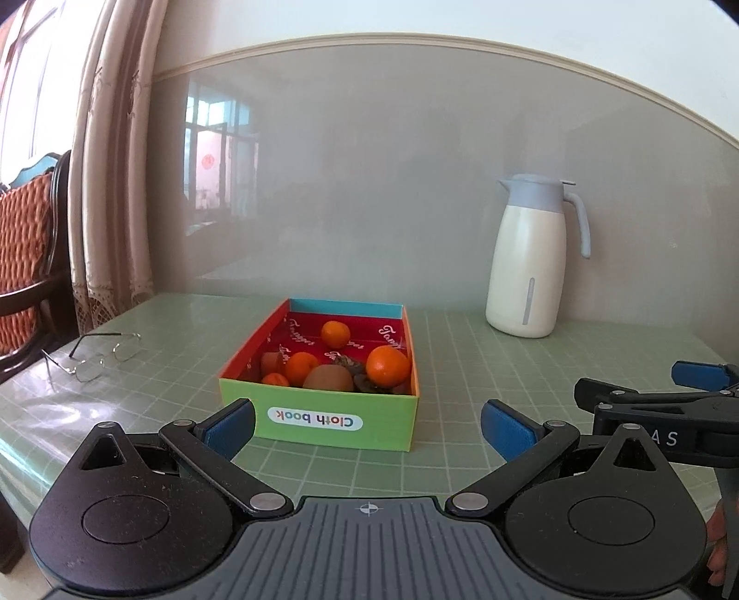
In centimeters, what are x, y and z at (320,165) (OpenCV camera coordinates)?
(-9.2, -29.3, 60.6)

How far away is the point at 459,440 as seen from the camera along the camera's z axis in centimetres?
29.4

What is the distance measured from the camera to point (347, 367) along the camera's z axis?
0.360m

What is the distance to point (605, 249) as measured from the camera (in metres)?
0.579

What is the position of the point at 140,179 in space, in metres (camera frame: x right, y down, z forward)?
(-0.501, -0.306, 0.591)

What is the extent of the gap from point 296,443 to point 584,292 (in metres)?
0.626

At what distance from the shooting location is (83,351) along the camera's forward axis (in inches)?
14.95

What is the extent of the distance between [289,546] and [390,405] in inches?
8.43

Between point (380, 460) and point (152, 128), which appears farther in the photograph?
point (152, 128)

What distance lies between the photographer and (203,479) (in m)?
0.068

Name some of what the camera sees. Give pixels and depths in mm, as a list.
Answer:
- cardboard box (319, 423): 268 mm
- kiwi (328, 379): 303 mm

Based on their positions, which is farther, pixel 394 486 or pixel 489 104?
pixel 489 104

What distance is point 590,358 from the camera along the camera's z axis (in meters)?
0.454

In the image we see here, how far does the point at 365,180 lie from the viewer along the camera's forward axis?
0.606 meters

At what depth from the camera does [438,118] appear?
0.551 m

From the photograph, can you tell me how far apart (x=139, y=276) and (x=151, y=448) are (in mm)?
745

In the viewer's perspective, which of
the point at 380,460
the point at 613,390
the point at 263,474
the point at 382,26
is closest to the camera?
the point at 613,390

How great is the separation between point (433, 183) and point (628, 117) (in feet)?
1.566
